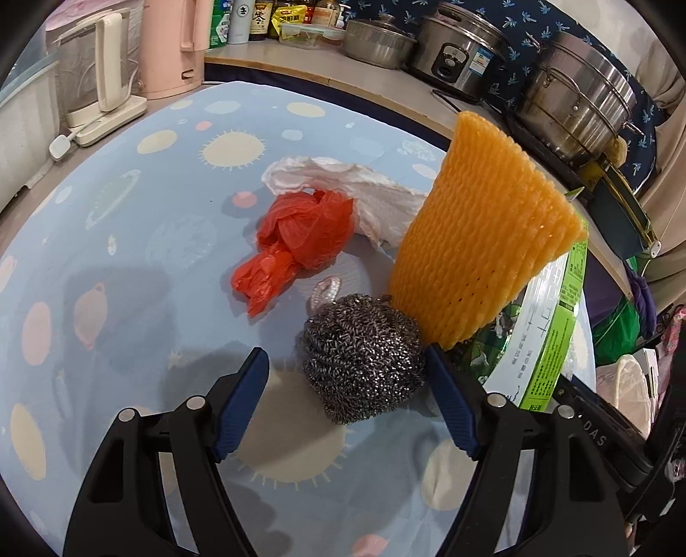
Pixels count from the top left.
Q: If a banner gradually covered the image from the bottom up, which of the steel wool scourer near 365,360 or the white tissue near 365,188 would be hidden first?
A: the steel wool scourer
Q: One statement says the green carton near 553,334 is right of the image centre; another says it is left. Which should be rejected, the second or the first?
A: the second
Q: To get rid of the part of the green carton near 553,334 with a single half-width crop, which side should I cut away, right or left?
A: right
